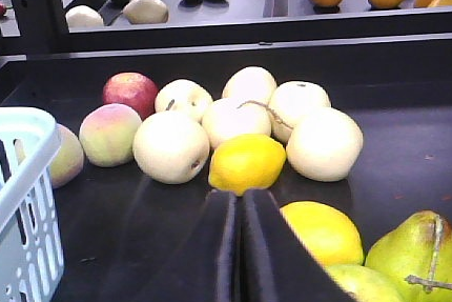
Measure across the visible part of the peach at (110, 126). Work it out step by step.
Real span ≈ 8.0 cm
Edges: (100, 166), (116, 103)
Span in the image = √((116 − 100)² + (166 − 103)²) = 65 px
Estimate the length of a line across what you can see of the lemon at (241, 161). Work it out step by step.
Real span ≈ 7.4 cm
Edges: (214, 152), (279, 175)
Span in the image = √((279 − 214)² + (175 − 152)²) = 69 px
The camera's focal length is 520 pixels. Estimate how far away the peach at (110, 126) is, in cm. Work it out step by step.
Depth = focal length × real span ÷ span in the image = 520 × 8.0 ÷ 65 = 64.0 cm
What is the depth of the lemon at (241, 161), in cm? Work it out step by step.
Depth = focal length × real span ÷ span in the image = 520 × 7.4 ÷ 69 = 55.8 cm
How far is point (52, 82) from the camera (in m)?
0.820
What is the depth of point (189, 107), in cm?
65.4
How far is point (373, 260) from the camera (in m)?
0.415
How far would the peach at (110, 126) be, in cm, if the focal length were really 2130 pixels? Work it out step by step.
Depth = focal length × real span ÷ span in the image = 2130 × 8.0 ÷ 65 = 262.2 cm
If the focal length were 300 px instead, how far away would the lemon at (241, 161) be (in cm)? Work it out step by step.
Depth = focal length × real span ÷ span in the image = 300 × 7.4 ÷ 69 = 32.2 cm
